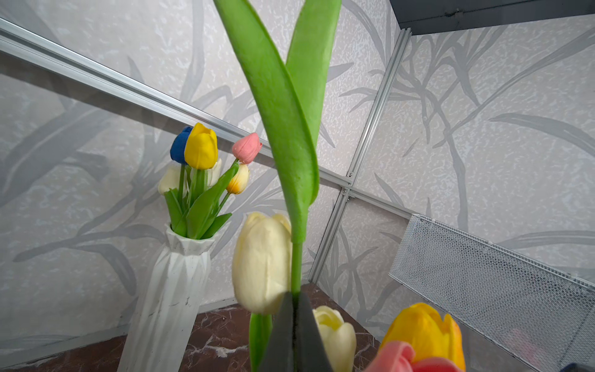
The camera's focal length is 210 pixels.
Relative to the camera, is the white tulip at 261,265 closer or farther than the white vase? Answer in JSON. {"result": "closer"}
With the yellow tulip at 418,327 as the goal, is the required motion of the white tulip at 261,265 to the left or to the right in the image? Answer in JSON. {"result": "right"}
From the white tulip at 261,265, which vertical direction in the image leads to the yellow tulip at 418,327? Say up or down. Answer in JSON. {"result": "down"}
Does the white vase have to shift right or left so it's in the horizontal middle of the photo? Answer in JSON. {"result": "right"}
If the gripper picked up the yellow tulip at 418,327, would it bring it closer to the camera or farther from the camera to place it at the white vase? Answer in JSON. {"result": "farther"}
